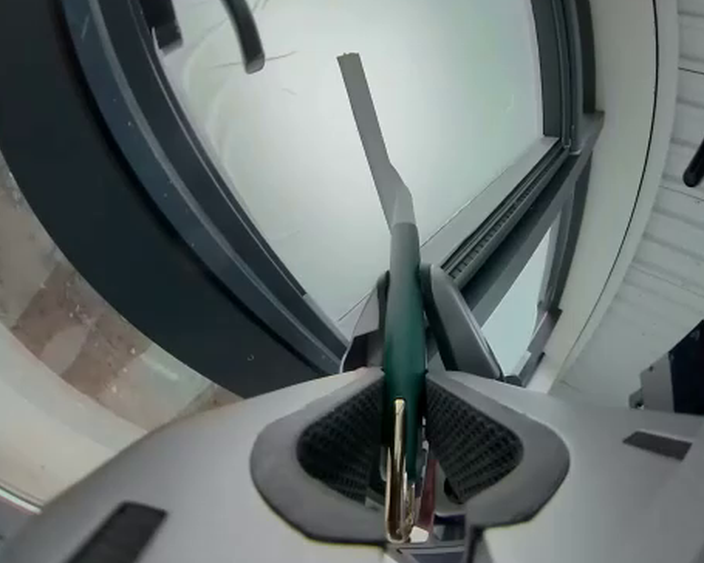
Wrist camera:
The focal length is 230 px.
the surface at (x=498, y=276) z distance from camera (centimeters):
31.0
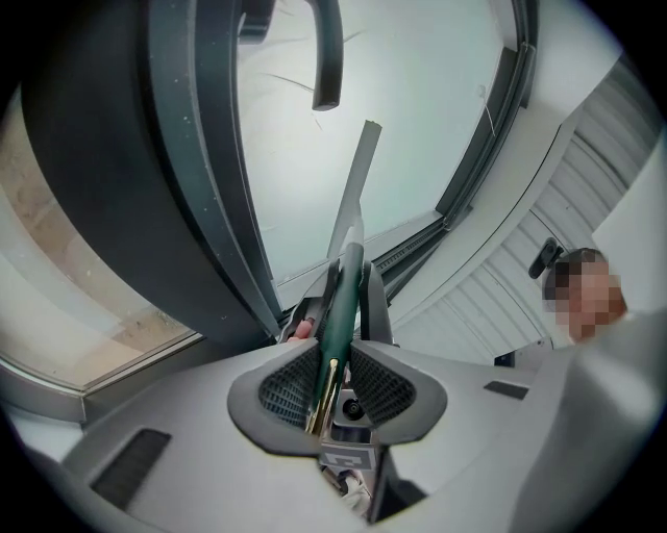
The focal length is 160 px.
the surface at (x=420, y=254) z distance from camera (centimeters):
50.5
